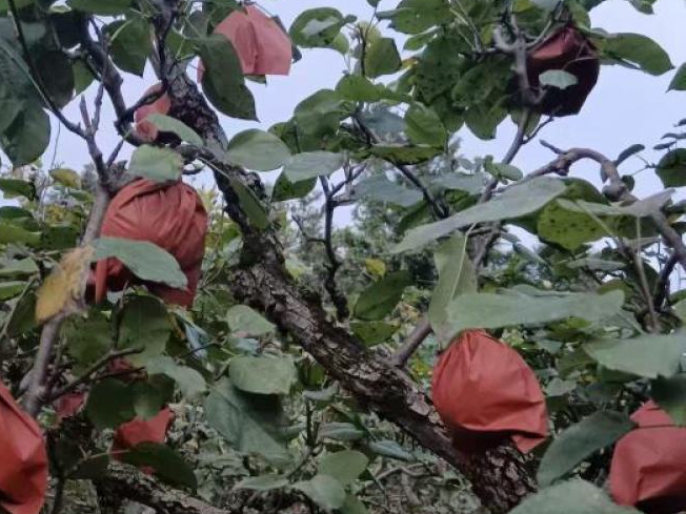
Q: How far does the yellow leaf at 63,285 sit from the twig at 479,251? (in metres) Number only.
A: 0.51
Q: What's the distance to the twig at 479,251 from the camera position? (in metres) Number only.
A: 1.37
Q: Order the spot at 573,58 and the spot at 9,435 by distance to the camera: which is closest?
A: spot at 9,435
Q: Not the pixel distance, the real one: how far is the spot at 186,222 from the spot at 9,435? (in metres) Number only.
A: 0.35
Q: How far apart, point to point, are the spot at 484,413 and the spot at 573,58? (in metres) Number only.
A: 0.56
Q: How far back from the lens is the spot at 484,413? (in metres) Number only.
A: 1.20
Q: Depth order question: does the spot at 186,222 come after the yellow leaf at 63,285 going away from the camera? True or false?
A: true
